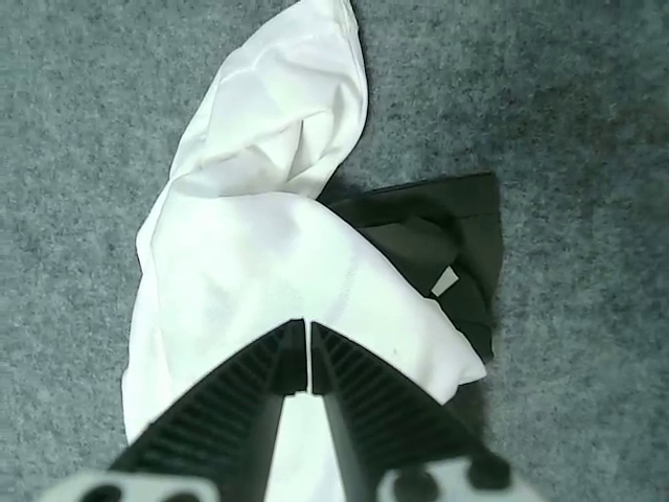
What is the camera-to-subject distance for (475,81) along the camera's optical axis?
22.1 cm

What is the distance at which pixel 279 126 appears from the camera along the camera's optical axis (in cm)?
21.9

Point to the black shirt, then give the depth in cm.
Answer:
(439, 241), 21.1 cm

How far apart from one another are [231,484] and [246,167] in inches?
6.40

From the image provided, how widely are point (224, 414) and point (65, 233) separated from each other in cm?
22.5

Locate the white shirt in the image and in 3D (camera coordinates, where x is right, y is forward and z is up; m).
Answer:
(262,220), at (-0.030, 0.203, 0.014)

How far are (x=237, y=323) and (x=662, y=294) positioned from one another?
0.639ft

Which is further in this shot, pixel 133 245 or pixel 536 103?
pixel 133 245

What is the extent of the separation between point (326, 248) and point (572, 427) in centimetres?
15.3

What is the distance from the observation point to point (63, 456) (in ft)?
0.957

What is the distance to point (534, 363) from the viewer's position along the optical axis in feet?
0.766

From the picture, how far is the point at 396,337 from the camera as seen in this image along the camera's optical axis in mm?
184

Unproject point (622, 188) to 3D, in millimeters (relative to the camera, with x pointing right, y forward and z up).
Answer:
(132, 215, 29)

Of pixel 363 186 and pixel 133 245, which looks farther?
pixel 133 245

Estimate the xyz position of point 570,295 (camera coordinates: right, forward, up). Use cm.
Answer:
(11.3, 22.6, -2.1)

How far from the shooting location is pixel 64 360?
0.931ft

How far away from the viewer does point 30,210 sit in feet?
0.899

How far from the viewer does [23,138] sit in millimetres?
268

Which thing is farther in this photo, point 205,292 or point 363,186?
point 363,186
